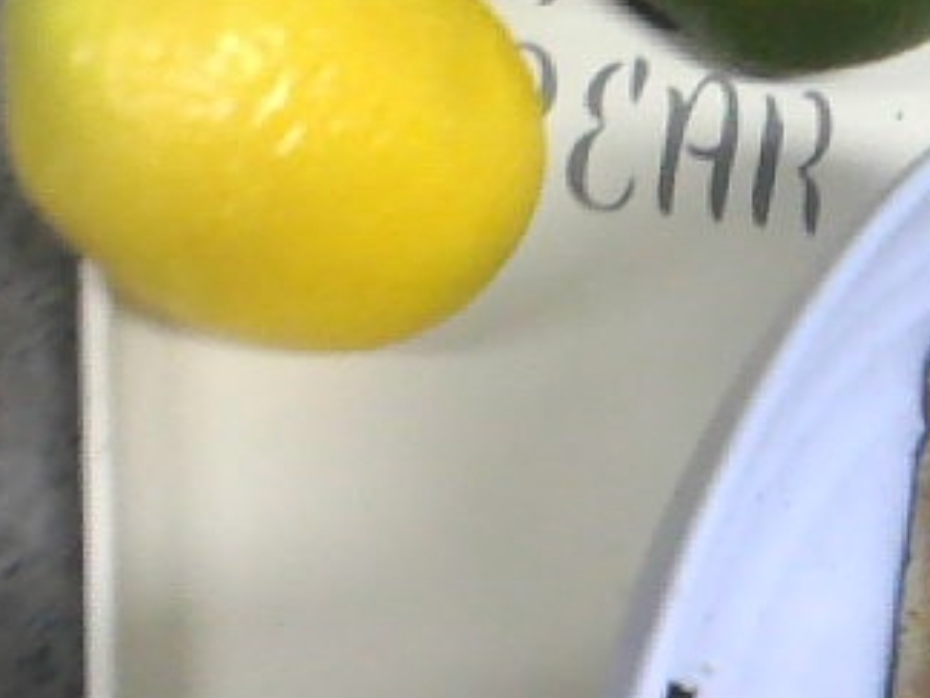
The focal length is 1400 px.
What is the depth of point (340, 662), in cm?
21.9
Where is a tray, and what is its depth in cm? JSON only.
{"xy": [365, 561], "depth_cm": 22.5}
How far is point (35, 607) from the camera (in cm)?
20.1
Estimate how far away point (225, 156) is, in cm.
17.4
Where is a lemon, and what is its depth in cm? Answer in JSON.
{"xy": [282, 130], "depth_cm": 17.5}
